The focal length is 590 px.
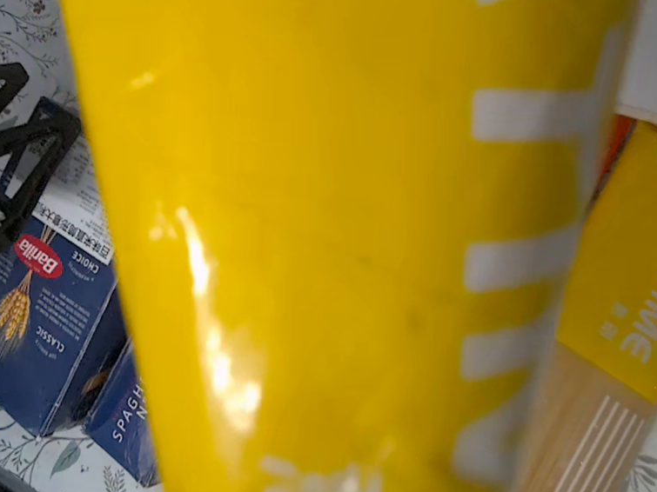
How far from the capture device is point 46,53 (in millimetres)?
557

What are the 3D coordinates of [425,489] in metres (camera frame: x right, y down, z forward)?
(0.008, 0.019, 0.053)

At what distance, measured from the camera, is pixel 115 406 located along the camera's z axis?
1.476ft

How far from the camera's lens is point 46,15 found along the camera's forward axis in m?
0.563

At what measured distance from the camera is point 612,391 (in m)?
0.354

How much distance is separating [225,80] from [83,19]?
0.015 meters

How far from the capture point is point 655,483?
0.366 meters

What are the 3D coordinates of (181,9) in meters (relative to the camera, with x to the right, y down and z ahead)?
(-0.011, -0.017, 0.043)

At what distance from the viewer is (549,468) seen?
363 mm

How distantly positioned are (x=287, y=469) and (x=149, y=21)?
0.118 ft

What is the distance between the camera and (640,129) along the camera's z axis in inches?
14.31

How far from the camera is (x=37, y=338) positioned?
438mm

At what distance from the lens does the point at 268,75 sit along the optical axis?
0.043m

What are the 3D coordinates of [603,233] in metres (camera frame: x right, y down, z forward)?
(0.172, -0.009, 0.364)
